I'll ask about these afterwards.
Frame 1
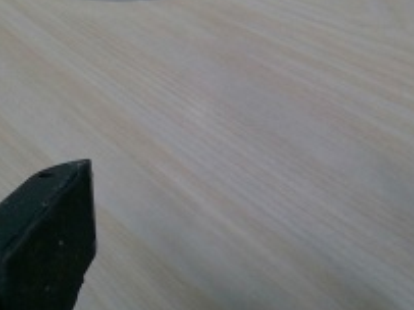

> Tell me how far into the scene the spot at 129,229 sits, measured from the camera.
Around 14.4 centimeters.
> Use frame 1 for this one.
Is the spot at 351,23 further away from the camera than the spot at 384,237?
Yes
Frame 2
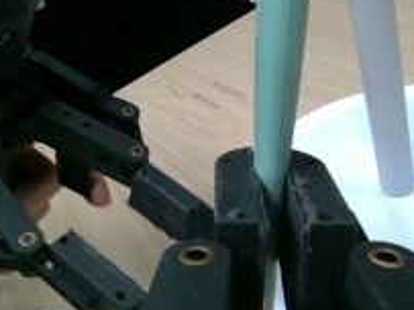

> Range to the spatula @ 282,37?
About 7.3 centimeters from the camera.
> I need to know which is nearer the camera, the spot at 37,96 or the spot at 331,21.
The spot at 37,96 is nearer.
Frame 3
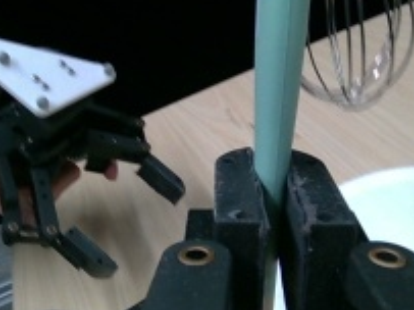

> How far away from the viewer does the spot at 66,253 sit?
Looks like 28.2 centimeters.
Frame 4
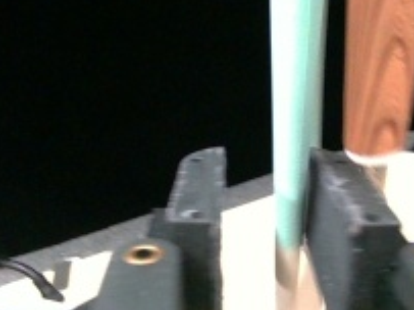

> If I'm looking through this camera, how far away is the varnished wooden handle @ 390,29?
9.4 centimeters.
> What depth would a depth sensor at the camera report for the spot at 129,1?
About 100.6 centimeters.
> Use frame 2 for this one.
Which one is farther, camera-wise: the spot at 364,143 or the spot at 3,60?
Farther: the spot at 364,143
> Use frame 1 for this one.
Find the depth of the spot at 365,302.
Close to 12.1 centimeters.
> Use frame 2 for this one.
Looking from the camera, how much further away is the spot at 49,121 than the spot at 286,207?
That's about 10.0 centimeters.
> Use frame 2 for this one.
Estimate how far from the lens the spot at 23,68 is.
Estimated at 19.4 centimeters.
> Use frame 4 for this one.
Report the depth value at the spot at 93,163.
119.8 centimeters, roughly.
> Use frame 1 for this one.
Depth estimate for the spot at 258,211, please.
Its depth is about 14.1 centimeters.
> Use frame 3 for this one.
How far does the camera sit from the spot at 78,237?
Roughly 28.1 centimeters.
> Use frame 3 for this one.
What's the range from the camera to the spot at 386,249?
Depth: 6.9 centimeters.
